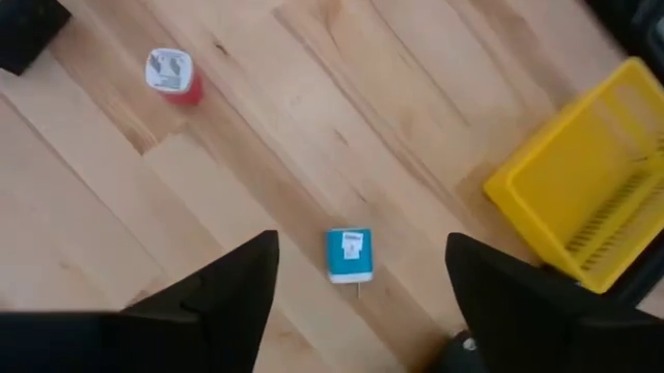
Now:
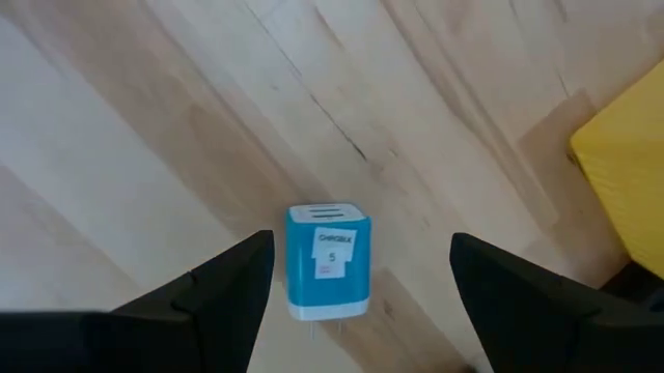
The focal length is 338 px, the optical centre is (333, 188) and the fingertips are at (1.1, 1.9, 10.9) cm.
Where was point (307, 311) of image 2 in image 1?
[338, 277]
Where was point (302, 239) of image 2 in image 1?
[336, 238]
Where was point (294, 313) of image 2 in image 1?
[331, 278]
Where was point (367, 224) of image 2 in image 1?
[368, 231]
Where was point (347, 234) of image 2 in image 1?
[358, 235]
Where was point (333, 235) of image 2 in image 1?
[351, 236]
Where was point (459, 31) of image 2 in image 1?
[408, 129]
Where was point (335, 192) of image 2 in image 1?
[351, 221]
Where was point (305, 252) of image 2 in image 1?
[337, 245]
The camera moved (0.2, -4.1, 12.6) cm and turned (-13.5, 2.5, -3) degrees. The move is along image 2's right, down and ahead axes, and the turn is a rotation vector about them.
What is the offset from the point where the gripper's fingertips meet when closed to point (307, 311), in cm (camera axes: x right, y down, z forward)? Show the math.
Match in image 1: (338, 277)
Lens distortion: small
Corrected for the turn = (338, 277) rotated by (13.5, -2.5, 3) degrees = (321, 195)
Disparity in y = 195 - 311 = -116 px
Pixels from centre = 195 - 188 = 7 px
Depth = (focal length * move down - pixels from centre * move ahead) / disparity = (338 * (-4.1) - 7 * 12.6) / (-116) = (-1385.8 - 88.2) / (-116) = -1474 / (-116) = 12.7 cm
Right of the camera = (x - centre x) * depth / focal length = (307 - 333) * 12.7 / 338 = -1.0 cm
Down from the camera = (y - centre y) * depth / focal length = (311 - 188) * 12.7 / 338 = 4.6 cm
Offset = (right, down, depth) - fingertips = (-1.0, 4.6, 12.7) - (1.1, 1.9, 10.9) = (-2.1, 2.7, 1.8) cm
Would the fingertips close on that exact spot? no
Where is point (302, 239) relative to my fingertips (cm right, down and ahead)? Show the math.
Match in image 1: (336, 238)
Lens distortion: small
Corrected for the turn = (336, 238) rotated by (13.5, -2.5, 3) degrees = (321, 158)
Disparity in y = 158 - 239 = -81 px
Pixels from centre = 158 - 188 = -30 px
Depth = (focal length * move down - pixels from centre * move ahead) / disparity = (338 * (-4.1) - (-30) * 12.6) / (-81) = (-1385.8 - (-378)) / (-81) = -1007.8 / (-81) = 12.4 cm
Right of the camera = (x - centre x) * depth / focal length = (302 - 333) * 12.4 / 338 = -1.1 cm
Down from the camera = (y - centre y) * depth / focal length = (239 - 188) * 12.4 / 338 = 1.9 cm
Offset = (right, down, depth) - fingertips = (-1.1, 1.9, 12.4) - (1.1, 1.9, 10.9) = (-2.2, 0.0, 1.5) cm
Would the fingertips close on that exact spot? maybe
